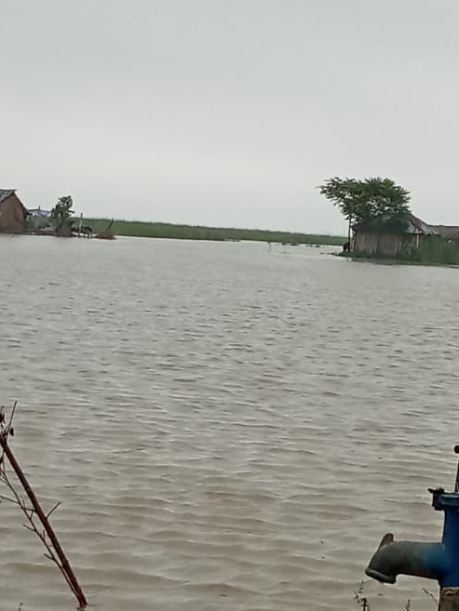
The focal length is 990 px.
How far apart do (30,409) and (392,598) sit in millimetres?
4910

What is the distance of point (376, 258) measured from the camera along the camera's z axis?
61314mm

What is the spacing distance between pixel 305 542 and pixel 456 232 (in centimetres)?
6133

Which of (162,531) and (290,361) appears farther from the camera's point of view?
(290,361)

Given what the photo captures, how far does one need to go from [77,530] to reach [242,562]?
105cm

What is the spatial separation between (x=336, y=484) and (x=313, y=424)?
6.76 feet

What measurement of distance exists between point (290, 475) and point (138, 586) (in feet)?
8.20

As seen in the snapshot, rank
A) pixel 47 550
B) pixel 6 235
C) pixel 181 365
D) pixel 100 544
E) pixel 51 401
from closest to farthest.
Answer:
pixel 47 550
pixel 100 544
pixel 51 401
pixel 181 365
pixel 6 235

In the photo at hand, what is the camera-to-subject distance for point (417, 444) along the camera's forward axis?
8.69 m

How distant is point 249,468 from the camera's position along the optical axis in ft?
24.6

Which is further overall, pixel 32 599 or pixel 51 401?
pixel 51 401

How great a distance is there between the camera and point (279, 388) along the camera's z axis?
36.8 ft

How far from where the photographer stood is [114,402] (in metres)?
9.75

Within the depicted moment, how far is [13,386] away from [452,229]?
5829 cm

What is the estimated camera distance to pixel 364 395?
1110 centimetres

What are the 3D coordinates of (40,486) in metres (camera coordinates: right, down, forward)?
(-1.28, 1.23, 6.74)

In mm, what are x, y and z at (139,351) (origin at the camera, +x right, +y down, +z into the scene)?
(-1224, 627, 13556)

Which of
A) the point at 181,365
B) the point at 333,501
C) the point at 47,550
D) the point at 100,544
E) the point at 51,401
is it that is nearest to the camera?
the point at 47,550

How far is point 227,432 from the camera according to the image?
28.5 feet

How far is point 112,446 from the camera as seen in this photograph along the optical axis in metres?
7.91

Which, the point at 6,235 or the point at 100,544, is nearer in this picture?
the point at 100,544

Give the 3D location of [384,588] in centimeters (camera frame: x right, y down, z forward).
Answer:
(83, 151, 522)

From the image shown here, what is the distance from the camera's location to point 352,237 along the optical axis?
63.5 metres
